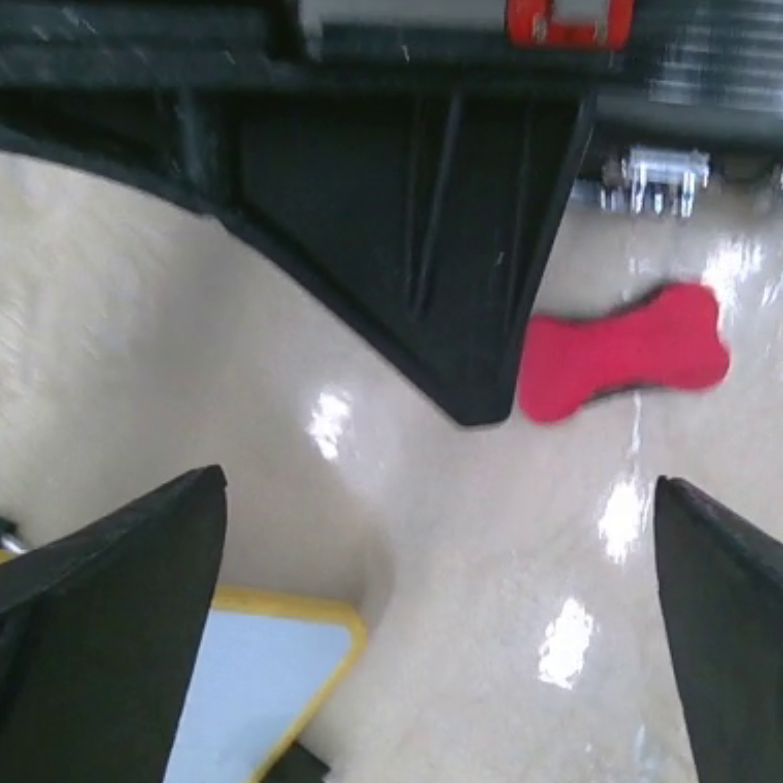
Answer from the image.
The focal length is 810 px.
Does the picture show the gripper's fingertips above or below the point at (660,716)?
above

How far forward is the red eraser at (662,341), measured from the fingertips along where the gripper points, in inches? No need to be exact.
4 in

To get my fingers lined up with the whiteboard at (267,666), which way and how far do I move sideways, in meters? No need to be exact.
0.06 m to the left

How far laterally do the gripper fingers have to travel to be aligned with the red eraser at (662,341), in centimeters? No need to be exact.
7 cm to the right

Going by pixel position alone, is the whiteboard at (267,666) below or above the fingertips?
below

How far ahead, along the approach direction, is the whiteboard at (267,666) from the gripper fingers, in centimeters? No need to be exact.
2 cm

